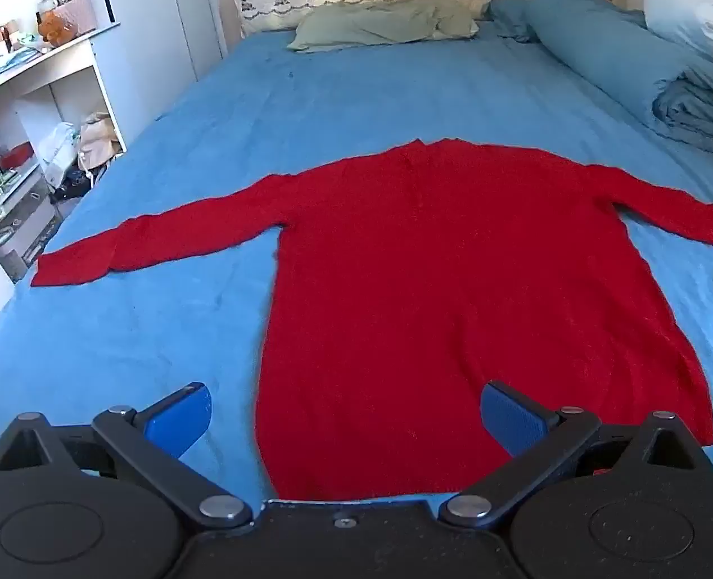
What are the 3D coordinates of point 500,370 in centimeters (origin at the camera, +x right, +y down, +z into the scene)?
(13.2, 7.4, 36.3)

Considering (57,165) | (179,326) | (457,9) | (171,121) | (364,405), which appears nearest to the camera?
(364,405)

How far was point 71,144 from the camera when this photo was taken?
3.450 ft

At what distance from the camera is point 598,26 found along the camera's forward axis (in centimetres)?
80.5

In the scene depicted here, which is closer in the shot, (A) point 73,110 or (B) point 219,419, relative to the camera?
(B) point 219,419

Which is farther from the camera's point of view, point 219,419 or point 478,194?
point 478,194

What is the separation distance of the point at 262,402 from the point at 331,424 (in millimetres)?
70

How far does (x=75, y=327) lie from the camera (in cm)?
45.4

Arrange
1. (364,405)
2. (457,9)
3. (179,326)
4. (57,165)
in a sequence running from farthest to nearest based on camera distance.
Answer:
1. (457,9)
2. (57,165)
3. (179,326)
4. (364,405)

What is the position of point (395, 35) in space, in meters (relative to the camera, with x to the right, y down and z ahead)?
(0.140, -0.887, 1.266)

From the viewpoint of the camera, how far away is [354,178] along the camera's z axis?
62.7cm

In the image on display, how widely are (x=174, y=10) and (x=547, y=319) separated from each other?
1714 mm

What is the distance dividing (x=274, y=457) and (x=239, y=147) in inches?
24.79

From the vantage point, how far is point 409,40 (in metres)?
1.262

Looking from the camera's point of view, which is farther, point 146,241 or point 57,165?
point 57,165

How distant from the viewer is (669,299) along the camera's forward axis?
39.7 centimetres

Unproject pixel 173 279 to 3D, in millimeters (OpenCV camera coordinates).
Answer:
(-234, -13, 500)

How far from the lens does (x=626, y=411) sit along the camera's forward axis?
0.316m

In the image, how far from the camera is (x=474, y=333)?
0.398 metres

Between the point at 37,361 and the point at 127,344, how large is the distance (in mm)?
149

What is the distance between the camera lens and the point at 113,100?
0.951 meters

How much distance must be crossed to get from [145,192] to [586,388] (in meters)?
0.733

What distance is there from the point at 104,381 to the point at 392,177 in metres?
0.485
